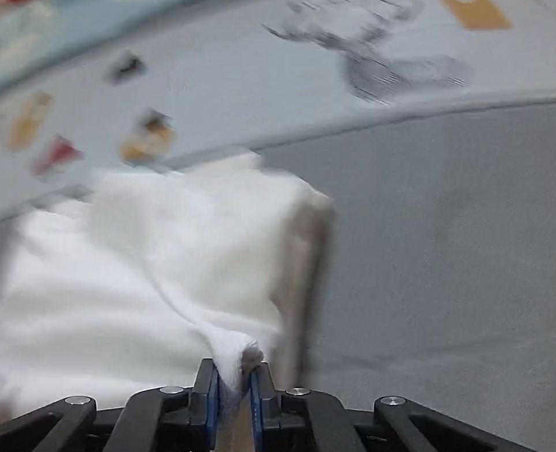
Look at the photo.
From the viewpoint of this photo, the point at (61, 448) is 2.5 inches away.
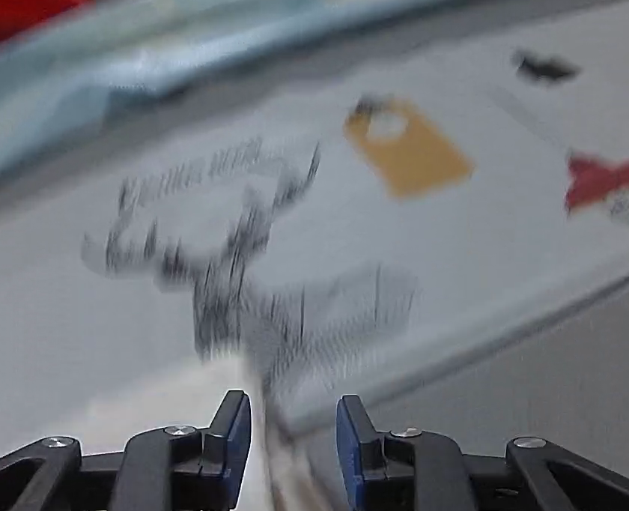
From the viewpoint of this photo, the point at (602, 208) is 12.6 inches away.
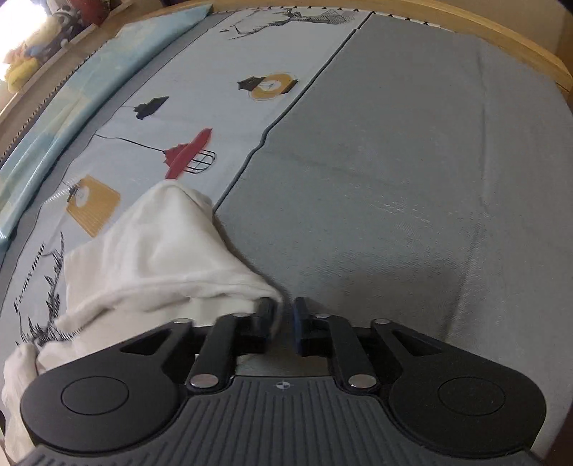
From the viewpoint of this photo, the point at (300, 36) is 13.2 inches away.
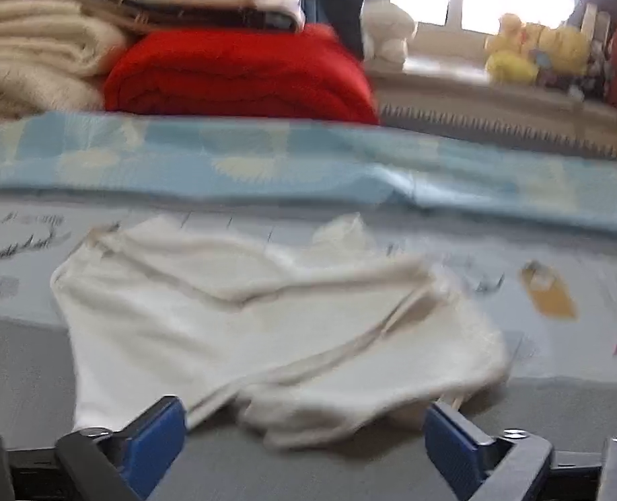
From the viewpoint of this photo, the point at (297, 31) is 41.4 inches away.
